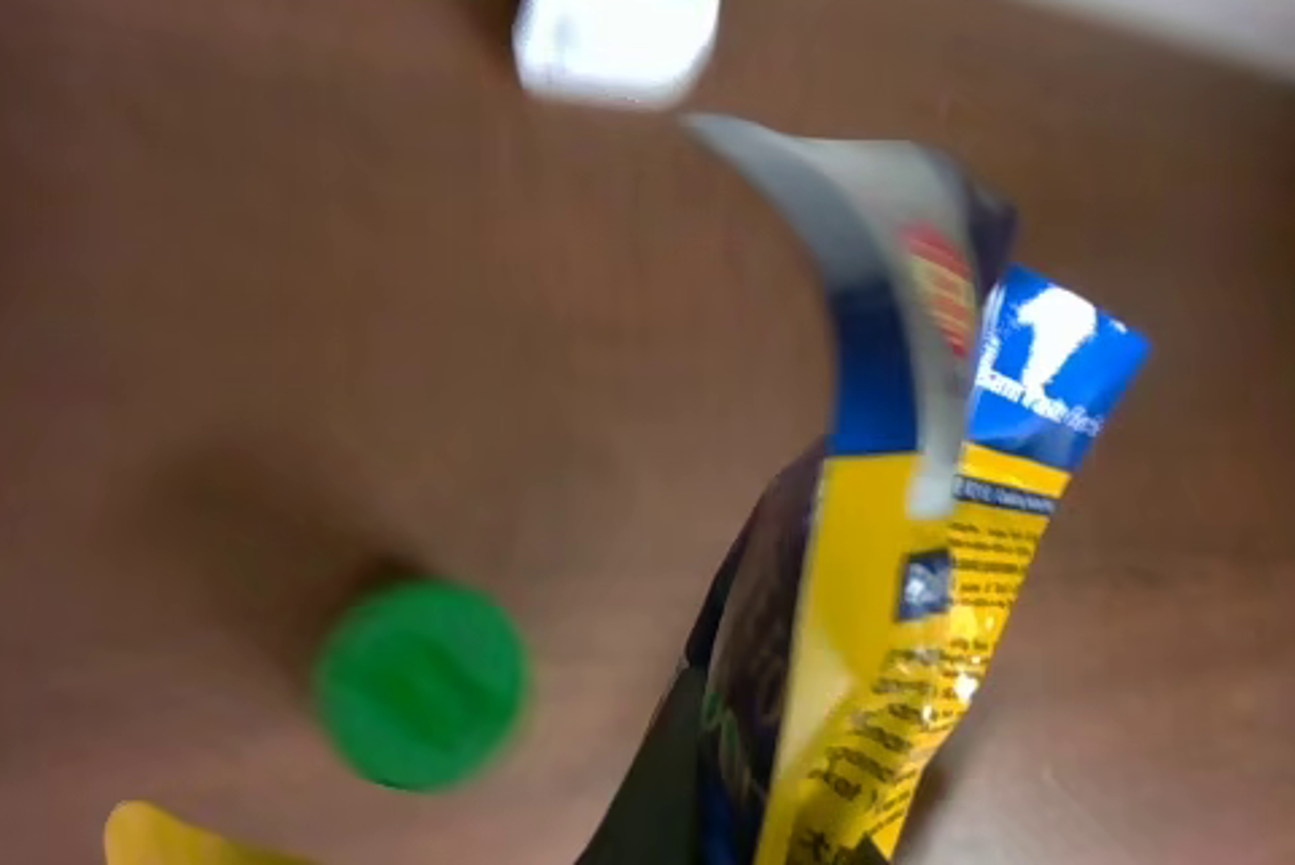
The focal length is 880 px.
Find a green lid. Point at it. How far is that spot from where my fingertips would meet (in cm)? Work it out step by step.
Where the fingertips would meet: at (731, 713), depth ≈ 9.5 cm
Green lid: at (424, 661), depth ≈ 28.6 cm
Ahead = object depth - fingertip depth = 28.6 - 9.5 = 19.1 cm
Right of the fingertips ≈ -10.3 cm
Down from the fingertips ≈ 5.1 cm
Straight-line distance = √(ahead² + right² + down²) = √(19.1² + (-10.3)² + 5.1²) = 22.3 cm
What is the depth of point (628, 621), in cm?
40.9
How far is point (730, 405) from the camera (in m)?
0.456
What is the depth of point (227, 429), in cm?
34.4
